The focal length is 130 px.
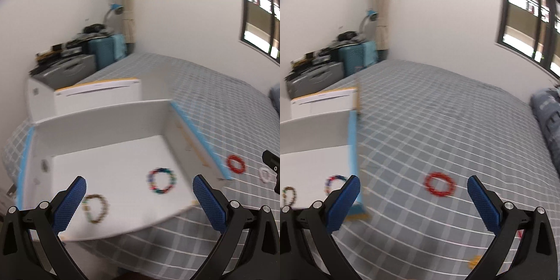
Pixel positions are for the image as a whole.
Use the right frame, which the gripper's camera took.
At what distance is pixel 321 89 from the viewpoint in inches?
27.24

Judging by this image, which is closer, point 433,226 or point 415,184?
point 433,226

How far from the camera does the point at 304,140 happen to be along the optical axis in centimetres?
28.0

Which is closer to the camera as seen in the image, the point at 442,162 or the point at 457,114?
the point at 442,162

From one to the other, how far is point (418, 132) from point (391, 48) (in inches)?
43.64

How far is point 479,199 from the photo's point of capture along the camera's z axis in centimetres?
8.6

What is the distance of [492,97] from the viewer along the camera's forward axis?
2.715 feet

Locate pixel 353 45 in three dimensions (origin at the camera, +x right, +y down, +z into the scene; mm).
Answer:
(-533, -773, 779)

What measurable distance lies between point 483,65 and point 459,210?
1.075 m

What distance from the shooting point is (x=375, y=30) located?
0.896 m

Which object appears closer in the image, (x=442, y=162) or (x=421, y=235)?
(x=421, y=235)

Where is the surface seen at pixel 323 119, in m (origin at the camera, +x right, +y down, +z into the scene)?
(-0.245, -0.054, 0.271)

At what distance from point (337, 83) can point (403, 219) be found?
0.901 m

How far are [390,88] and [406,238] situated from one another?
2.427ft

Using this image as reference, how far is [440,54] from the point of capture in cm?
96.5

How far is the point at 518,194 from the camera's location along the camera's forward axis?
0.315 m

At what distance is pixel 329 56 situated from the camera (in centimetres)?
67.0
